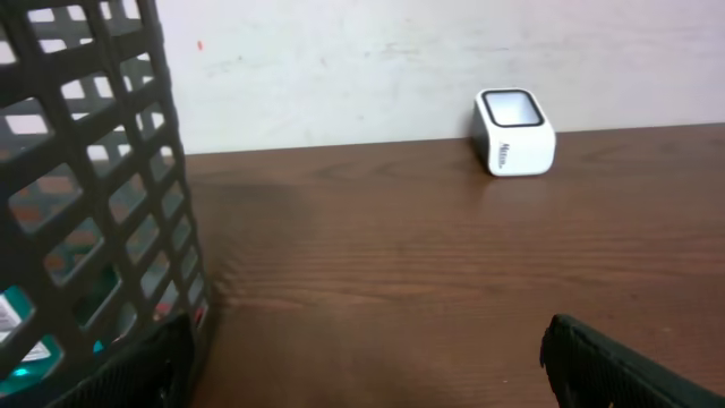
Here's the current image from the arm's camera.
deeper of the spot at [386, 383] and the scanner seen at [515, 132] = the scanner seen at [515, 132]
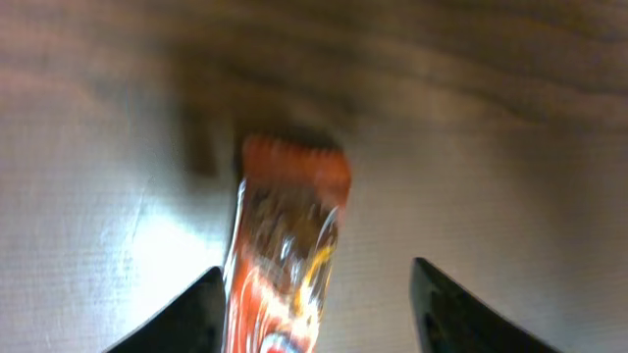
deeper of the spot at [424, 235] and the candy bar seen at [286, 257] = the spot at [424, 235]
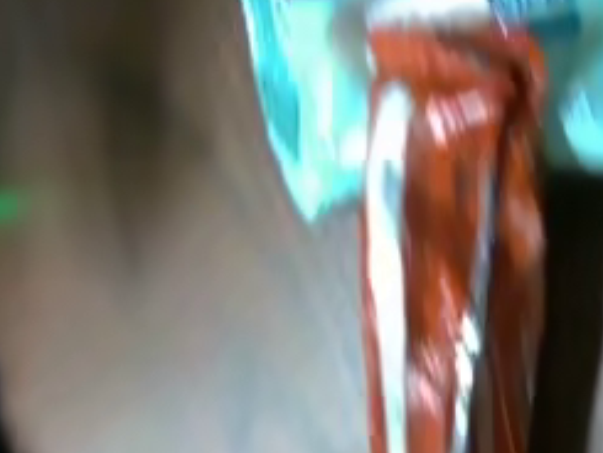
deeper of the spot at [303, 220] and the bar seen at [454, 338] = the spot at [303, 220]
